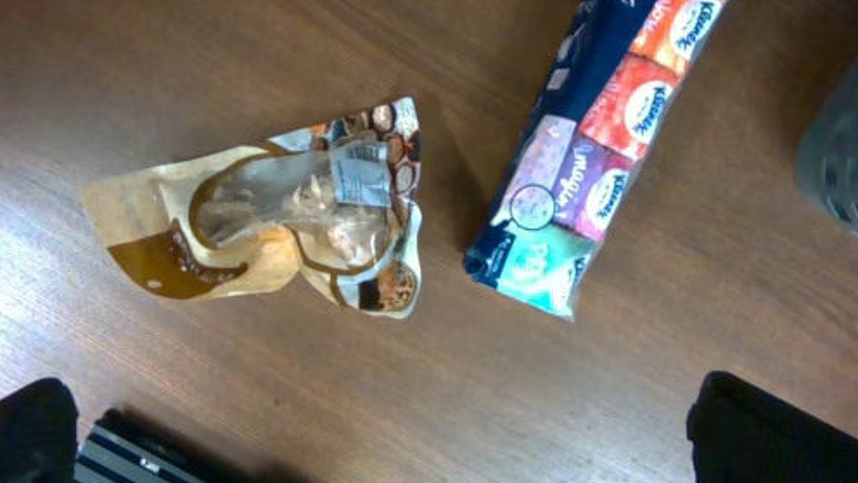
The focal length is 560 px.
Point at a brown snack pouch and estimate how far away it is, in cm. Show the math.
Pixel: (291, 203)
Edge pixels: (133, 280), (415, 204)
Span in pixels = sqrt((415 - 133)^2 + (280 - 204)^2) = 292 px
Real span ≈ 17.7 cm
Distance = focal length * real span / span in pixels = 560 * 17.7 / 292 = 33.9 cm
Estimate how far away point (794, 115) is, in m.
0.382
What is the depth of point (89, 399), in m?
0.414
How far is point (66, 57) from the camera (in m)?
0.381
